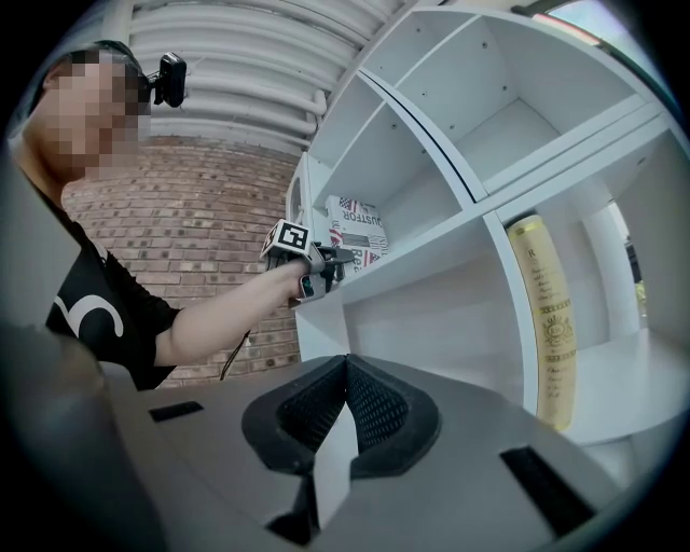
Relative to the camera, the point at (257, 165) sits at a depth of 94 cm.
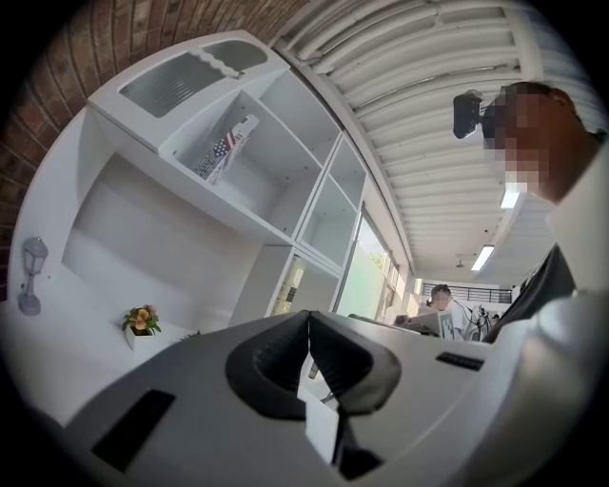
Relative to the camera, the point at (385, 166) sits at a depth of 164 cm.
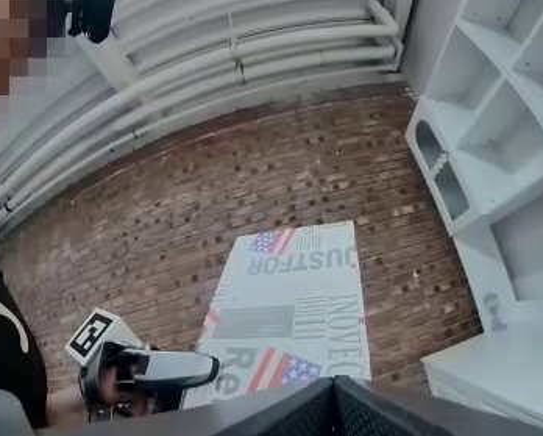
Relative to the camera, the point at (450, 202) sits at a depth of 91 cm.
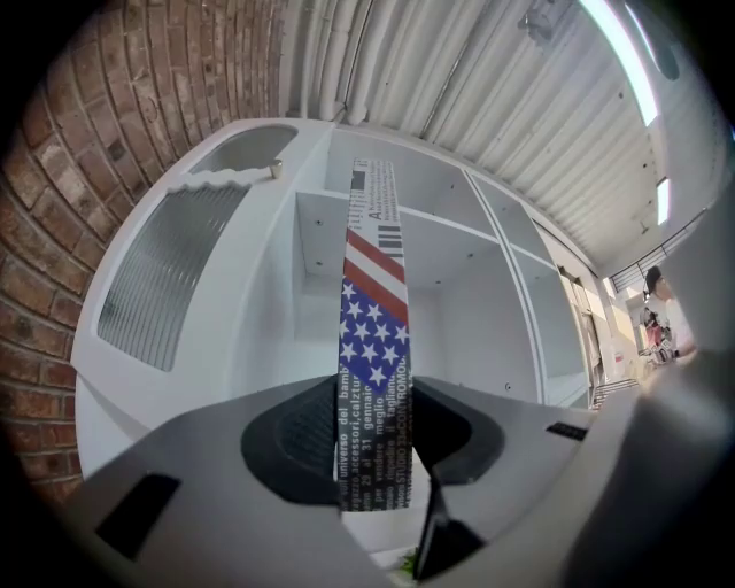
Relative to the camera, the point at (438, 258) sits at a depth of 36 cm.
